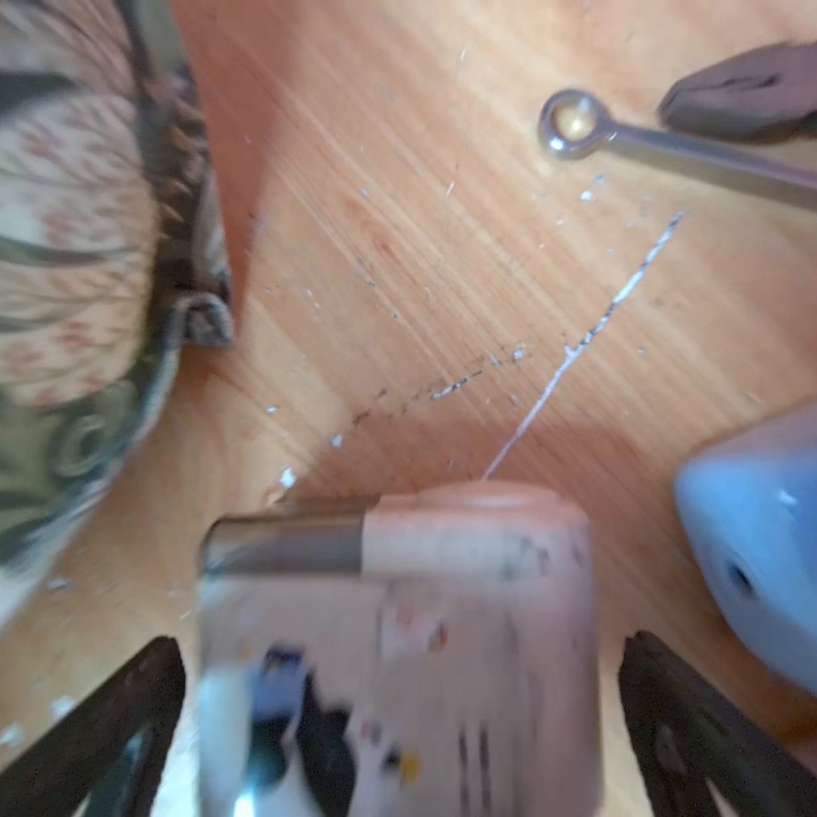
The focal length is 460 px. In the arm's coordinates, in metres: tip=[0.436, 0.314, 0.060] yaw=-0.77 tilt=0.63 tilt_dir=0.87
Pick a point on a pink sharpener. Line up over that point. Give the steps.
Pink sharpener: at (472, 566)
Spot straight below the gripper: (407, 660)
Offset right in the picture ~ 0.012 m
Offset up in the picture ~ 0.019 m
Picture right, in the arm's axes = (cos(yaw), sin(yaw)) = (cos(-0.77), sin(-0.77)) = (0.718, -0.696)
Picture up, in the arm's axes = (-sin(yaw), cos(yaw)) = (0.696, 0.718)
Move = offset right * picture right + offset up * picture up = 0.012 * (0.718, -0.696) + 0.019 * (0.696, 0.718) = (0.022, 0.005) m
Target = tip + move = (0.436, 0.314) + (0.022, 0.005) = (0.458, 0.319) m
Length of the move = sqrt(0.022**2 + 0.005**2) = 0.023 m
Lined up already (within 0.02 m)? 0.023 >= 0.02, so no
